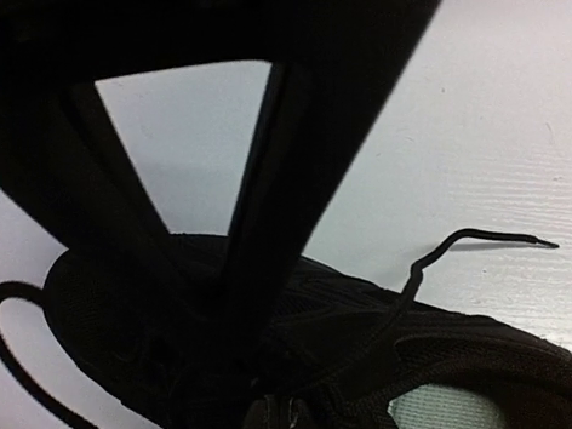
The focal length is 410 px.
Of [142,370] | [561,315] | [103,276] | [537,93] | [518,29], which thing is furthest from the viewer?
[518,29]

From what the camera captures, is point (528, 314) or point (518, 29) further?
point (518, 29)

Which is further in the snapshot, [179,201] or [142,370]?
[179,201]

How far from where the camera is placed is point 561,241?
195 millimetres

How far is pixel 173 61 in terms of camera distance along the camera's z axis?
1.66 inches

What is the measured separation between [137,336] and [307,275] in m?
0.070

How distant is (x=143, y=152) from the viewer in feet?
0.888

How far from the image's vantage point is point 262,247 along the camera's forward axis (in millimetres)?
64

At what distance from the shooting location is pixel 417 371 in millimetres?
106

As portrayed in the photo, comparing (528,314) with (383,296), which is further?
(528,314)

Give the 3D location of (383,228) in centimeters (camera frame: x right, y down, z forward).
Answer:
(5.3, 0.8, 21.9)

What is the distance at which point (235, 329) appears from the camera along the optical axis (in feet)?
0.250

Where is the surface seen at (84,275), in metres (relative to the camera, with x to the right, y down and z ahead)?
(-0.092, 0.028, 0.171)

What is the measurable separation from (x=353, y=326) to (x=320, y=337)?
0.011 meters

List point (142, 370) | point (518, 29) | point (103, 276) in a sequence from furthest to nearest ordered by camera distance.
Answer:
1. point (518, 29)
2. point (142, 370)
3. point (103, 276)

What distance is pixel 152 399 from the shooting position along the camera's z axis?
0.468ft

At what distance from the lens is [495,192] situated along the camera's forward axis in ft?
0.702

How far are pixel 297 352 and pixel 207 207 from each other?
5.91 inches

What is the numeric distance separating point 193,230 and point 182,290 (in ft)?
0.574

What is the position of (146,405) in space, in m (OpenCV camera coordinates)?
(-0.056, 0.076, 0.147)

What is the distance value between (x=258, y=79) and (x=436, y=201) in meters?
0.144

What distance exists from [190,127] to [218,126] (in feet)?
0.067

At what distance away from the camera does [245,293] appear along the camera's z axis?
0.071m
